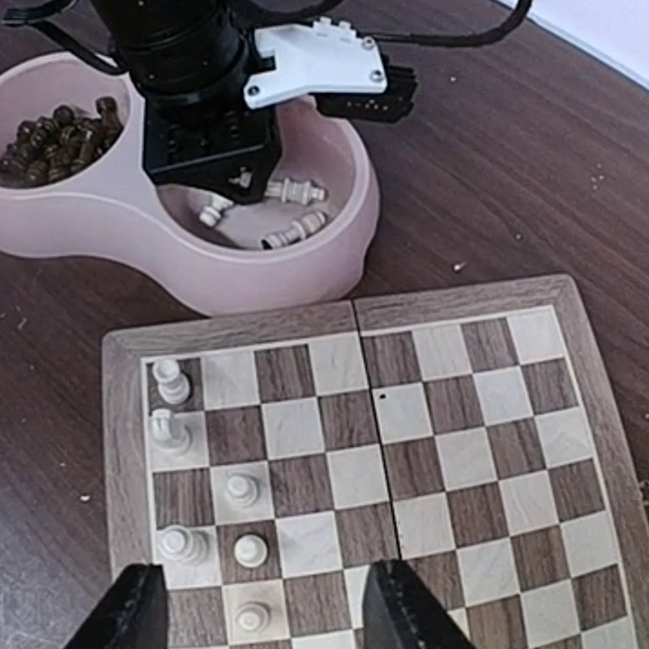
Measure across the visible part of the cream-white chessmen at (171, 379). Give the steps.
Actual size ≈ 2.5 cm
Edge pixels: (164, 359), (179, 403)
Apparent size = √((179 − 164)² + (403 − 359)²) = 46 px
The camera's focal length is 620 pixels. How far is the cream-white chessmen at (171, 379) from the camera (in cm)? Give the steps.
Depth = focal length × actual size / apparent size = 620 × 2.5 / 46 = 33.7 cm
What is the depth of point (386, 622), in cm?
8.0
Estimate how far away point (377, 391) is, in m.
0.319
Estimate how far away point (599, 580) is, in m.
0.258
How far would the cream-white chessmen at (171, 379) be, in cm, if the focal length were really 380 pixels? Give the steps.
Depth = focal length × actual size / apparent size = 380 × 2.5 / 46 = 20.7 cm
